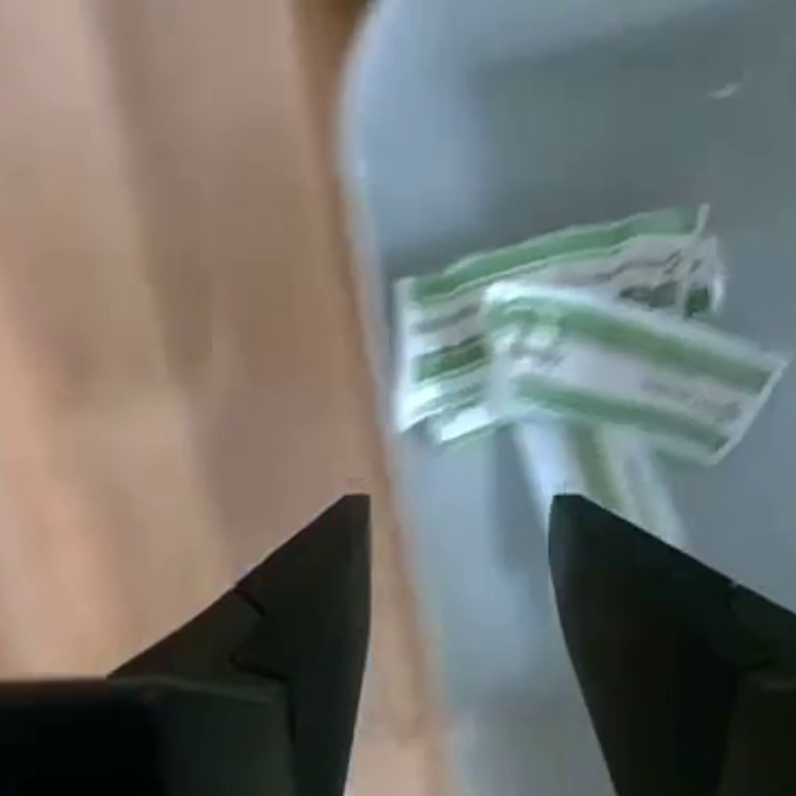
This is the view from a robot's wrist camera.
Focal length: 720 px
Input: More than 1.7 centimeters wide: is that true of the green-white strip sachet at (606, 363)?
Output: yes
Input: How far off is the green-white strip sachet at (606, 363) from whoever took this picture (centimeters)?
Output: 18.4 centimeters
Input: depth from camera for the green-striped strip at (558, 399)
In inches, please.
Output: 7.3 inches
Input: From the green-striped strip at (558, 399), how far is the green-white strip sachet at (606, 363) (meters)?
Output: 0.015 meters
